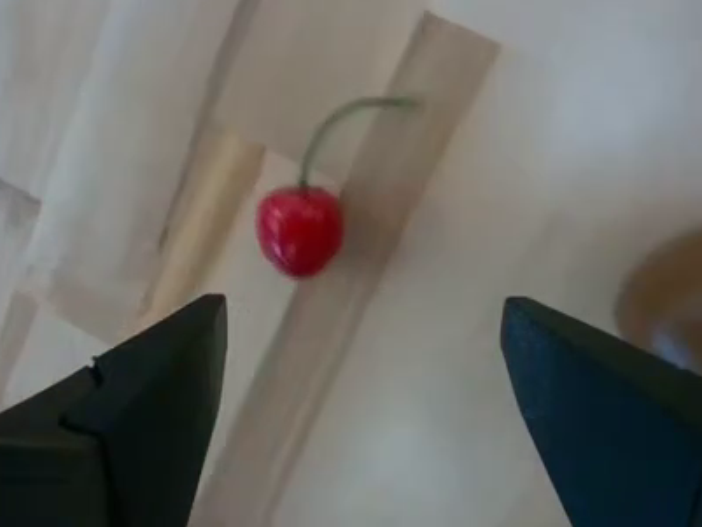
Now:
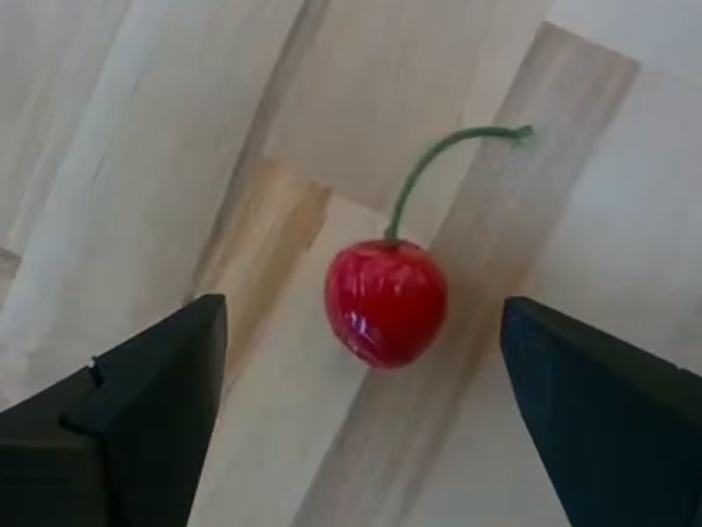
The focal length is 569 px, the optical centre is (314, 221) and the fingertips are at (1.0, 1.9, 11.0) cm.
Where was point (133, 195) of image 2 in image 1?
[121, 152]
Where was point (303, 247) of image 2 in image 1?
[246, 191]
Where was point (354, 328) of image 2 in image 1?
[275, 253]
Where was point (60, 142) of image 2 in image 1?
[65, 111]
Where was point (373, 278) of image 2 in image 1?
[283, 215]
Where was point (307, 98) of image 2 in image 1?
[245, 75]
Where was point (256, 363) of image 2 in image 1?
[216, 276]
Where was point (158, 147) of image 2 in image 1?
[137, 115]
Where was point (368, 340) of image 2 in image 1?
[285, 263]
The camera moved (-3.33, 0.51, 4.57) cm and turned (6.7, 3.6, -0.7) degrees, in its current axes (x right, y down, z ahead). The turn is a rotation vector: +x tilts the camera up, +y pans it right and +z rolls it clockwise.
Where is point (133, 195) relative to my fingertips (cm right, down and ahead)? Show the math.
In image 1: (121, 152)
Lens distortion: small
With the camera's turn undone = (121, 152) rotated by (-6.7, -3.6, 0.7) degrees = (82, 215)
Parallax in x = 82 - 133 = -51 px
Pixels from centre = 82 - 314 = -232 px
Depth = (focal length * move right - pixels from centre * move ahead) / parallax = (569 * (-3.33) - (-232) * 4.57) / (-51) = (-1894.77 - (-1060.24)) / (-51) = -834.53 / (-51) = 16.4 cm
Right of the camera = (x - centre x) * depth / focal length = (133 - 314) * 16.4 / 569 = -5.2 cm
Down from the camera = (y - centre y) * depth / focal length = (195 - 221) * 16.4 / 569 = -0.7 cm
Offset = (right, down, depth) - fingertips = (-5.2, -0.7, 16.4) - (1.0, 1.9, 11.0) = (-6.2, -2.6, 5.4) cm
Between the fingers? no
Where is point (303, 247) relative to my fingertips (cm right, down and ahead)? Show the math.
In image 1: (246, 191)
Lens distortion: small
With the camera's turn undone = (246, 191) rotated by (-6.7, -3.6, 0.7) degrees = (209, 257)
Parallax in x = 209 - 303 = -94 px
Pixels from centre = 209 - 314 = -105 px
Depth = (focal length * move right - pixels from centre * move ahead) / parallax = (569 * (-3.33) - (-105) * 4.57) / (-94) = (-1894.77 - (-479.85)) / (-94) = -1414.92 / (-94) = 15.1 cm
Right of the camera = (x - centre x) * depth / focal length = (303 - 314) * 15.1 / 569 = -0.3 cm
Down from the camera = (y - centre y) * depth / focal length = (247 - 221) * 15.1 / 569 = 0.7 cm
Offset = (right, down, depth) - fingertips = (-0.3, 0.7, 15.1) - (1.0, 1.9, 11.0) = (-1.3, -1.2, 4.1) cm
Between the fingers? no
